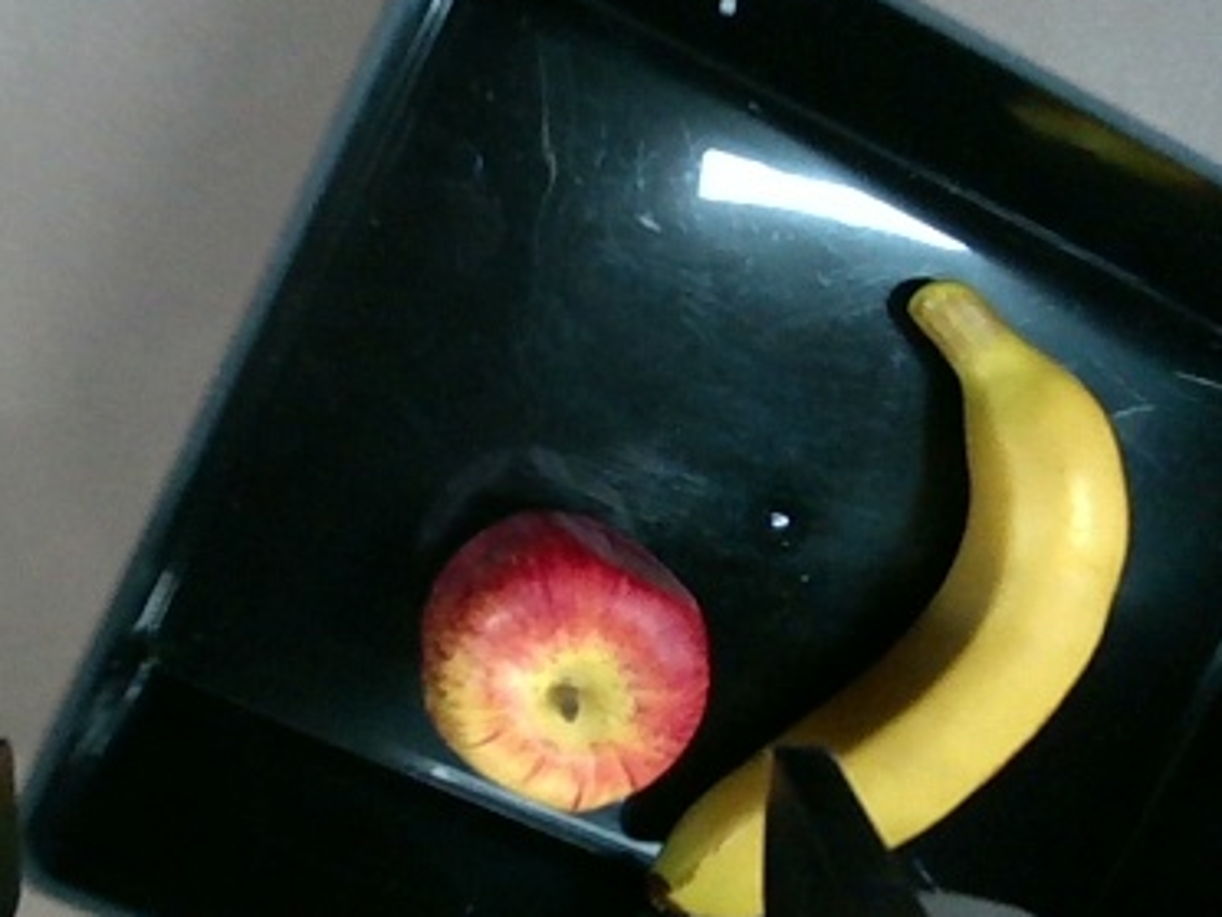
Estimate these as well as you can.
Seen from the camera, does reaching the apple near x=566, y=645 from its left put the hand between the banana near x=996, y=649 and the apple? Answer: no
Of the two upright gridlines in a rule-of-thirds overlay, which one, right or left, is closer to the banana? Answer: right
